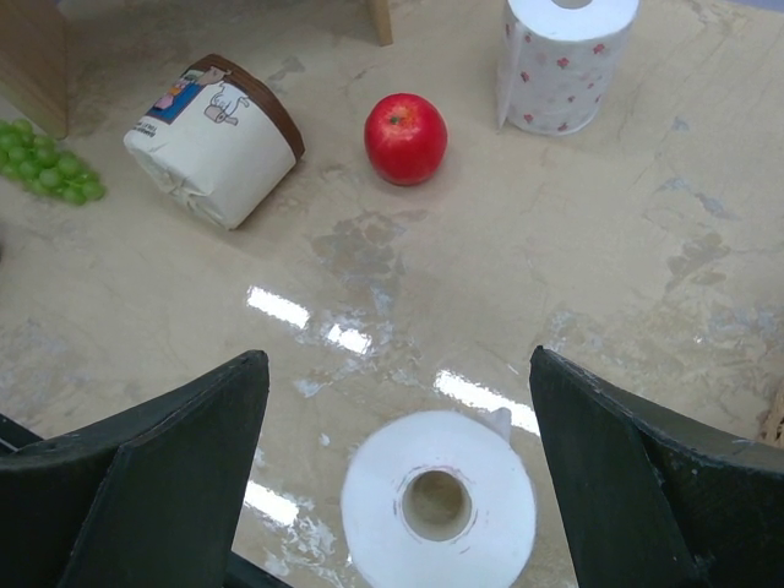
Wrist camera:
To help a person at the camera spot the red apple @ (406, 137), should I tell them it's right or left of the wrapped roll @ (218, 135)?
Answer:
right
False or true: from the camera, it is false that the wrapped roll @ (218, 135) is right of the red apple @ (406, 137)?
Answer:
true
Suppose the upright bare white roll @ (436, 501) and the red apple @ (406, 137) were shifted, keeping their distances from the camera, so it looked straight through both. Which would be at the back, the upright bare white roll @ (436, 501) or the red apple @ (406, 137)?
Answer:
the red apple
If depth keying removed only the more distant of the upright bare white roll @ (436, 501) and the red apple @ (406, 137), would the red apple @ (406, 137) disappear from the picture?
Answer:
yes
